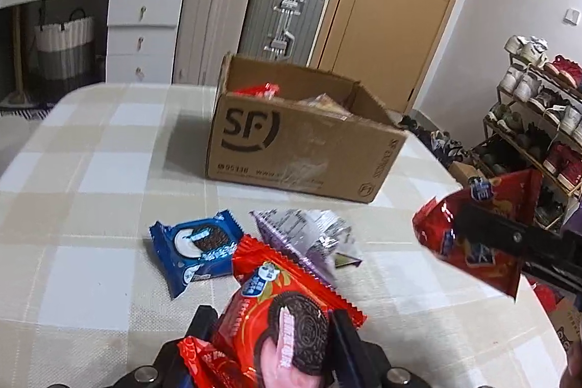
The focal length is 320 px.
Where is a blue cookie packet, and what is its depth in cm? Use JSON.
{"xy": [195, 249], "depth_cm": 23.0}
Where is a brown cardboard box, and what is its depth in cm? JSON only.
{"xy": [280, 143], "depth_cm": 30.5}
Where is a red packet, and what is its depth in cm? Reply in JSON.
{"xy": [260, 376], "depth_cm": 8.5}
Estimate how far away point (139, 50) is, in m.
1.211
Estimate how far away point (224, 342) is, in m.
0.091
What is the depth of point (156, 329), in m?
0.205
